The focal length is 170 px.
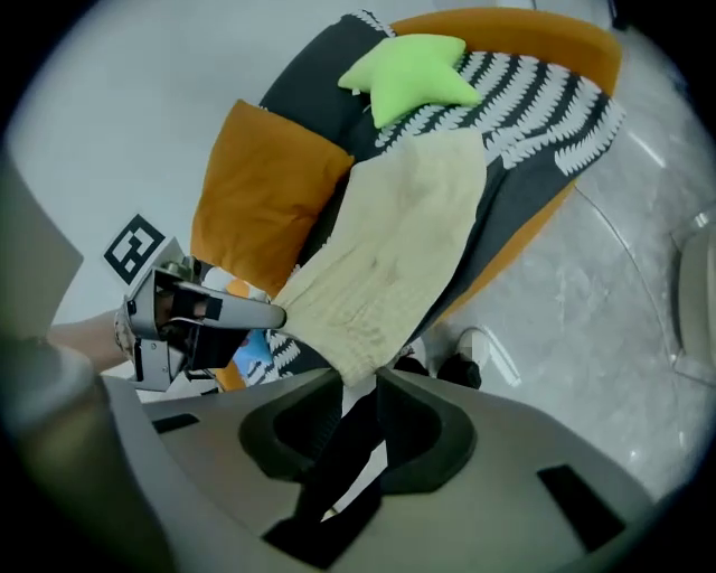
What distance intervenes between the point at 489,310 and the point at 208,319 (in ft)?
2.305

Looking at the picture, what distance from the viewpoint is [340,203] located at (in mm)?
409

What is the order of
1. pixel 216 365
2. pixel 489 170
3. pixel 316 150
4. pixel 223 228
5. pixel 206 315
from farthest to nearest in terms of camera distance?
pixel 223 228
pixel 316 150
pixel 489 170
pixel 216 365
pixel 206 315

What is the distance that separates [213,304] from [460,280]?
0.293m

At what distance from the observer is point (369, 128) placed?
36.6 cm

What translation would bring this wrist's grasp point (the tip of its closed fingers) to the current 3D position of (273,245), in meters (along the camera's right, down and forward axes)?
(-0.232, -0.166, 0.331)

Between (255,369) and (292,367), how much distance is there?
1.166 feet

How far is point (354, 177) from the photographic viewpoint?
0.302 meters

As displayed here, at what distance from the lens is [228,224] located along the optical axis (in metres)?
0.383

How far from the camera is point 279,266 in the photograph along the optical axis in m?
0.483

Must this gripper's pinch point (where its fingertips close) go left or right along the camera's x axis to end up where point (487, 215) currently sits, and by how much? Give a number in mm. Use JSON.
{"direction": "right", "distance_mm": 197}

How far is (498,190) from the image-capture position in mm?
192

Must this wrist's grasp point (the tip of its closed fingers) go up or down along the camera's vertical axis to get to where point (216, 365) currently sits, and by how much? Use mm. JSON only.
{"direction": "down", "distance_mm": 34}

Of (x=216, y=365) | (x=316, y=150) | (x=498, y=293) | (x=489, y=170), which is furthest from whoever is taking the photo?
(x=498, y=293)

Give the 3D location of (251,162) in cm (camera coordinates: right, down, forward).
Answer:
(-26.1, -29.9, 31.5)

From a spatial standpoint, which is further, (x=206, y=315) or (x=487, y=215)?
(x=487, y=215)

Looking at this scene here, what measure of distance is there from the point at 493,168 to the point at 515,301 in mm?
477

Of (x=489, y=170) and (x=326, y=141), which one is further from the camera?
(x=326, y=141)

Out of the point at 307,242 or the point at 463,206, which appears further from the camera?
the point at 307,242

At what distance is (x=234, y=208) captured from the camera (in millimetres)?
363

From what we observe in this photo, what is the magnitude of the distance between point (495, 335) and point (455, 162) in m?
0.574

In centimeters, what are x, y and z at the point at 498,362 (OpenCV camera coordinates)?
(49.7, 27.2, 47.2)

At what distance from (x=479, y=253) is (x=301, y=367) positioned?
50.7cm

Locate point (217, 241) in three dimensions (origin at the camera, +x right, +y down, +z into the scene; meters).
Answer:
(-0.416, -0.132, 0.404)

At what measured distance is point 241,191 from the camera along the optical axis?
34.5 cm

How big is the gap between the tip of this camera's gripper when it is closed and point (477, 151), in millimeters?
290

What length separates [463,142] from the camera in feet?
0.548
